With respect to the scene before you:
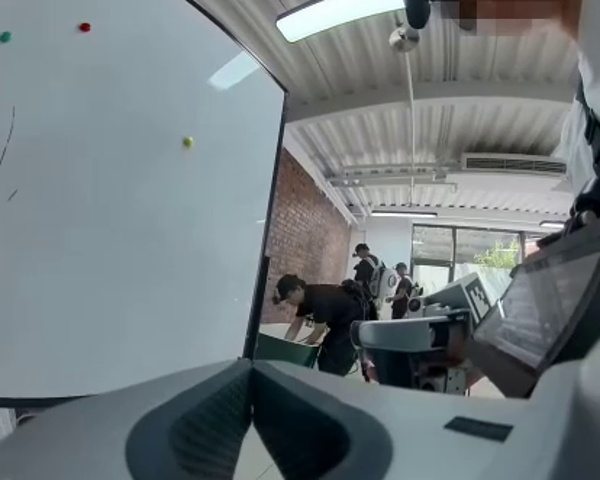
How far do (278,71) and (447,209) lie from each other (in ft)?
12.939

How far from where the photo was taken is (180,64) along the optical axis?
351 mm

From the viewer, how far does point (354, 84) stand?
2.018m

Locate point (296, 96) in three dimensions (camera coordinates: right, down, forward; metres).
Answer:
(0.016, -1.601, 2.230)

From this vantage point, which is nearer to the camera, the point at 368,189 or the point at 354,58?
the point at 354,58

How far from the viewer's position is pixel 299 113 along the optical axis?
2.340 meters

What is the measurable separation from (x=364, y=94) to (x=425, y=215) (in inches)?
107.87

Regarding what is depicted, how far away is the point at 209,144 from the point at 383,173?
3.629m

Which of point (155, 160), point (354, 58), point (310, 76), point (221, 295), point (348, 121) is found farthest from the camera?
point (348, 121)

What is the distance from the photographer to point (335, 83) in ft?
6.614

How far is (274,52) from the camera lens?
5.408 feet

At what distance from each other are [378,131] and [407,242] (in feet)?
7.546

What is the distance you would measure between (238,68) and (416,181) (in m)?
3.570

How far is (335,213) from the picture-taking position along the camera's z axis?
4012 mm

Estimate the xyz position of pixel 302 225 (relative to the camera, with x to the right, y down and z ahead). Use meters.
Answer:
(0.032, -0.195, 2.950)

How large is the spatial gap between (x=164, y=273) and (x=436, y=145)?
3.539 metres

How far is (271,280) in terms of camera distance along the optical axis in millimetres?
2391

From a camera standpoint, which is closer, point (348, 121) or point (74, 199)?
point (74, 199)

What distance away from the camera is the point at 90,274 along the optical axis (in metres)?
0.237

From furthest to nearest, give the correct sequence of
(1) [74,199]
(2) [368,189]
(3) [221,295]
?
(2) [368,189] > (3) [221,295] > (1) [74,199]

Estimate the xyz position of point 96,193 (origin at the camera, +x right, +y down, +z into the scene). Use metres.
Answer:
(-0.308, -0.077, 0.243)

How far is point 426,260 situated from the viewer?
427.5 centimetres

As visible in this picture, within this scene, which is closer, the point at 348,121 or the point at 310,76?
the point at 310,76
